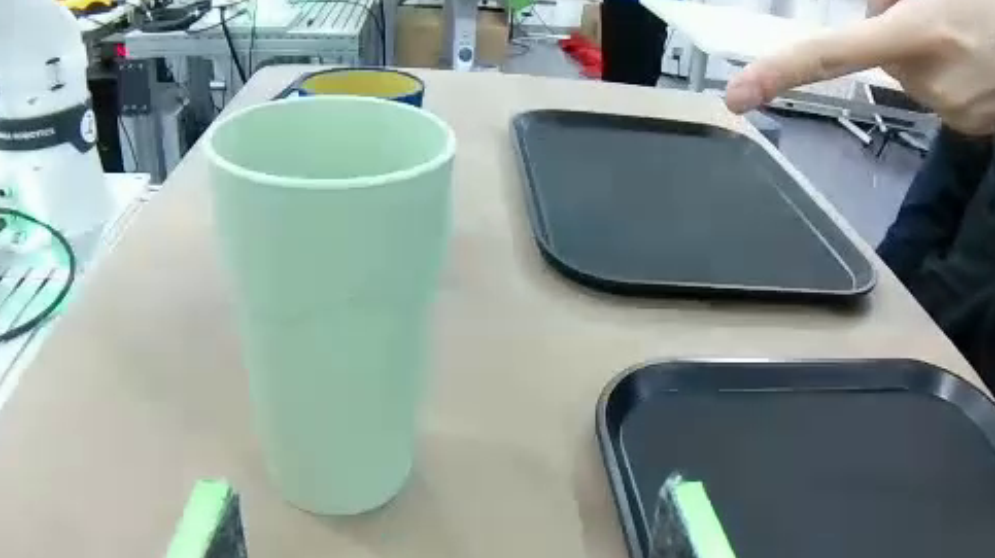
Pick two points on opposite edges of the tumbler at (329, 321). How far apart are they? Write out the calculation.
Real size: about 17.5 cm
Edge pixels: (329, 95), (329, 515)
Apparent size = 515 - 95 = 420 px
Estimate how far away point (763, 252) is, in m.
0.536
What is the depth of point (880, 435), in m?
0.359
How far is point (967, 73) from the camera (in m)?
0.247
